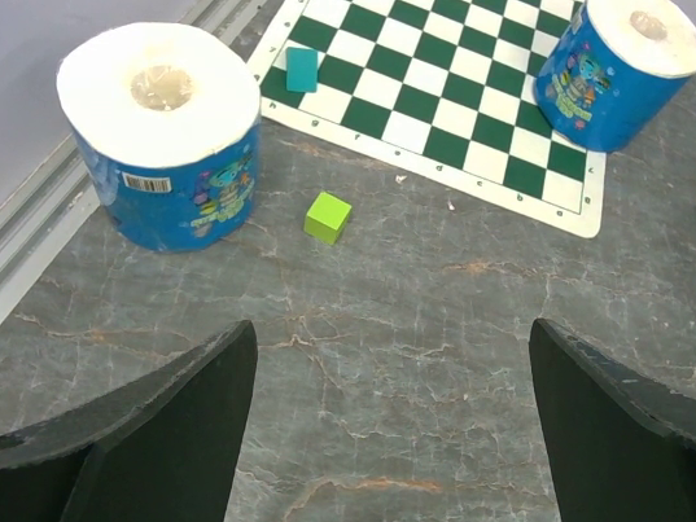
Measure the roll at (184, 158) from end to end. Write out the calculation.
Real span ≈ 14.1 cm
Edges: (131, 25), (217, 239)
Span in pixels = √((217 − 131)² + (239 − 25)²) = 231 px
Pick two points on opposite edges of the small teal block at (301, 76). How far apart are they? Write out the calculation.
Real span ≈ 3.7 cm
Edges: (301, 48), (301, 92)
Span in pixels = 92 − 48 = 44 px
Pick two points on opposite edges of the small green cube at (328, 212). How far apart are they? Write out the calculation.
Real span ≈ 3.3 cm
Edges: (316, 238), (336, 197)
Span in pixels = √((336 − 316)² + (238 − 197)²) = 46 px
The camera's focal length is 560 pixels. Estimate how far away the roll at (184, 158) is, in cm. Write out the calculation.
Depth = focal length × real span ÷ span in pixels = 560 × 14.1 ÷ 231 = 34.2 cm
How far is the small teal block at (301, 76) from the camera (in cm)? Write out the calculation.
Depth = focal length × real span ÷ span in pixels = 560 × 3.7 ÷ 44 = 47.1 cm
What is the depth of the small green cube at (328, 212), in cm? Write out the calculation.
Depth = focal length × real span ÷ span in pixels = 560 × 3.3 ÷ 46 = 40.2 cm
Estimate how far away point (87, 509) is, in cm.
6.7
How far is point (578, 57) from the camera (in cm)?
47.6
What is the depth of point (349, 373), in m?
0.378
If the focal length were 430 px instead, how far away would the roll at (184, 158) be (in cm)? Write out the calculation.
Depth = focal length × real span ÷ span in pixels = 430 × 14.1 ÷ 231 = 26.2 cm
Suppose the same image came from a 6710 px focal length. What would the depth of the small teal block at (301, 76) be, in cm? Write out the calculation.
Depth = focal length × real span ÷ span in pixels = 6710 × 3.7 ÷ 44 = 564.2 cm
